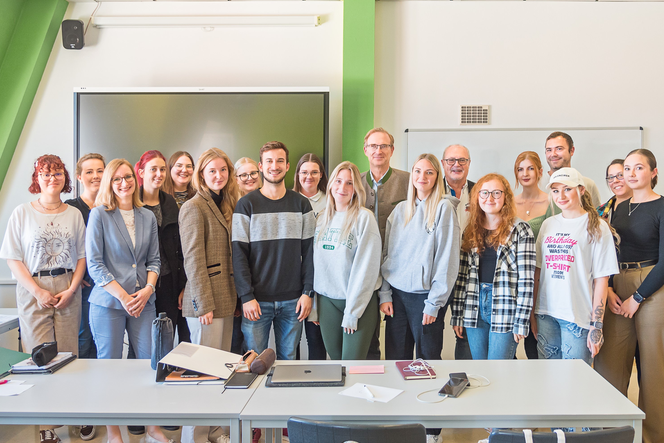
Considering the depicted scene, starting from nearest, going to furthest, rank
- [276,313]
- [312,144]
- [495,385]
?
[495,385] → [276,313] → [312,144]

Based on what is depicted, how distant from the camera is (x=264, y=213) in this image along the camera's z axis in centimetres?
264

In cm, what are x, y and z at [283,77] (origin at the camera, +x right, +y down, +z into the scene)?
(-42, -127, 431)

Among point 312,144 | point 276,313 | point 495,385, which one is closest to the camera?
point 495,385

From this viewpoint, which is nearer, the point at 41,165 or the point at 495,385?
the point at 495,385

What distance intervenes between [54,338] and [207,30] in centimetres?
288

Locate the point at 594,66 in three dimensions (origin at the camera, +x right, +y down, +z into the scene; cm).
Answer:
(233, -137, 420)

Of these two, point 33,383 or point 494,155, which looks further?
point 494,155

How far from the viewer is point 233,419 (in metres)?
1.53

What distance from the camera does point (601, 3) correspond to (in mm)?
4193

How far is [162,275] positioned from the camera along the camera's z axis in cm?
287

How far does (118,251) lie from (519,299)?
6.83ft

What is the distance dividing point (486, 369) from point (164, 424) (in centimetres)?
121

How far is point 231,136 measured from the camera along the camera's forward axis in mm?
4195

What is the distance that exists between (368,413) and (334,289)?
1077 millimetres

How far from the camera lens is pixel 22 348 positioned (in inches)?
113

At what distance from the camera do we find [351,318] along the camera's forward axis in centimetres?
249

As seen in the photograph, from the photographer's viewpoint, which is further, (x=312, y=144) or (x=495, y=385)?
(x=312, y=144)

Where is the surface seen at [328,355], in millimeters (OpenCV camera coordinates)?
(-21, 801, 2873)

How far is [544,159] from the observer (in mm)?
4138

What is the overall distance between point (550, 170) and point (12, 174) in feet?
14.9

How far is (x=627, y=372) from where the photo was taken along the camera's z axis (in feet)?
8.20

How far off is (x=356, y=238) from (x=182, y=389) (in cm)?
115
